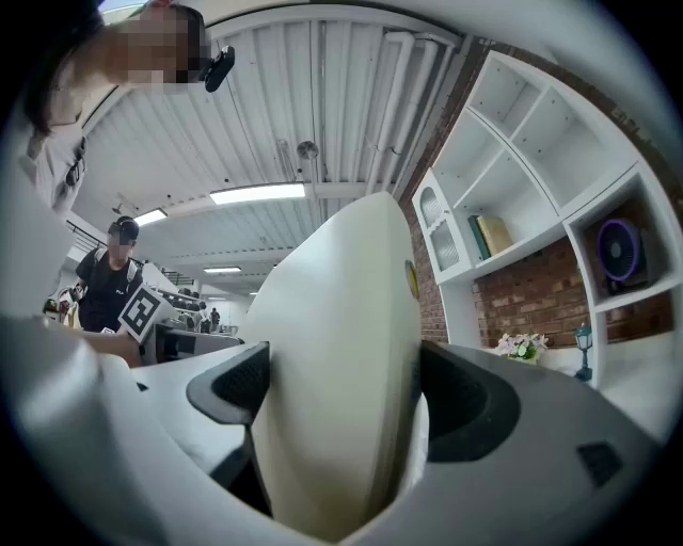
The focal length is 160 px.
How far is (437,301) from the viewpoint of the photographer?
136.0cm

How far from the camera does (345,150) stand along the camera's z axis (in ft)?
5.56

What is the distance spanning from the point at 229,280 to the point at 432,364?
5.40 m

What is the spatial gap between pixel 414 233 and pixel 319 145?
1.48 meters

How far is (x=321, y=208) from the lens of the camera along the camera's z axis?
2685 mm

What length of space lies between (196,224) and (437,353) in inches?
154.92

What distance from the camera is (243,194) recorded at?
5.360ft

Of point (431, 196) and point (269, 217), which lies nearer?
point (431, 196)

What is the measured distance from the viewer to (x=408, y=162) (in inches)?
55.50

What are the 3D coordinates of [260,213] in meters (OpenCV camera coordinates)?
(-1.465, -0.975, 2.606)

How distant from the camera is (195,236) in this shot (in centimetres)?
281.1

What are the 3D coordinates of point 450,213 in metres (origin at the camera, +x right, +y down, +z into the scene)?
(0.546, -0.280, 0.713)

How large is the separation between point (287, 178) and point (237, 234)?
1897 mm

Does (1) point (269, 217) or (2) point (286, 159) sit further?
(1) point (269, 217)

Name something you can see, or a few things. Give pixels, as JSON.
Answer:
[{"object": "board", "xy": [342, 332]}]

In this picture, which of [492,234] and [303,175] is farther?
[303,175]

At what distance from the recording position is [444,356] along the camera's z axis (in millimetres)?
63

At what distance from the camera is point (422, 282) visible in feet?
5.32
